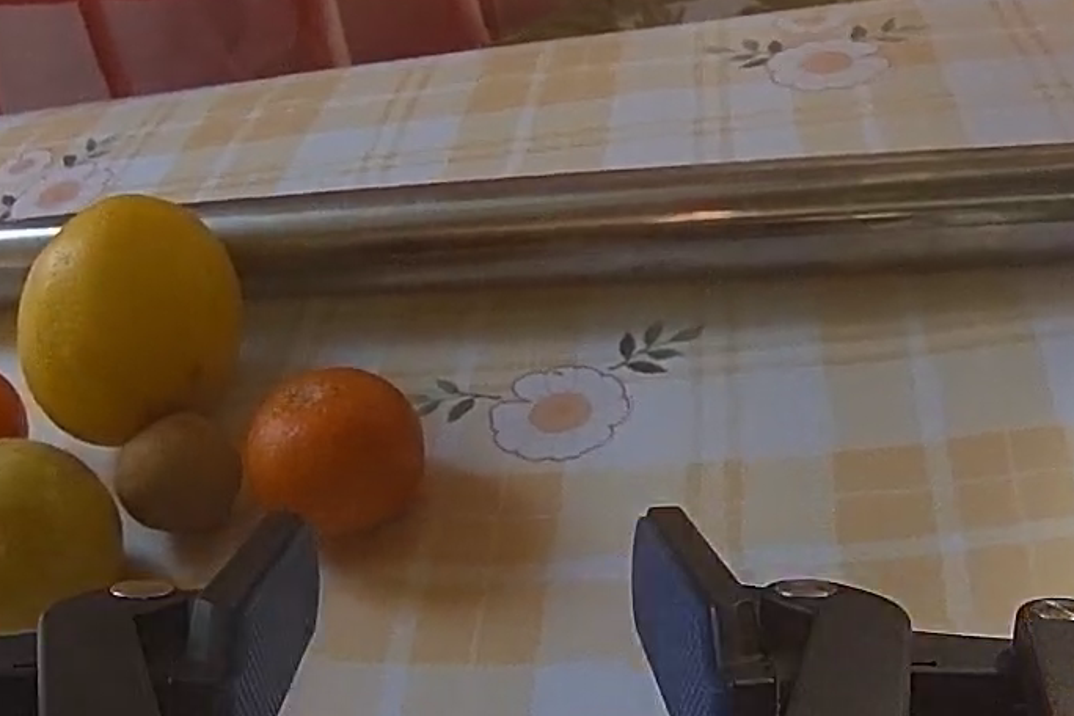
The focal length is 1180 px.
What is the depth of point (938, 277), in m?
0.262
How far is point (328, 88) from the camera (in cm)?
43.0
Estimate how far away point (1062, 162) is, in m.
0.246
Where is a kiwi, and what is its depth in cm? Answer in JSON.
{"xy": [176, 478], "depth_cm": 24.5}
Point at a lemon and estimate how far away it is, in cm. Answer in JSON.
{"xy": [132, 300], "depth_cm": 25.6}
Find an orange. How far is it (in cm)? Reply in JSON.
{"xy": [333, 449], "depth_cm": 23.0}
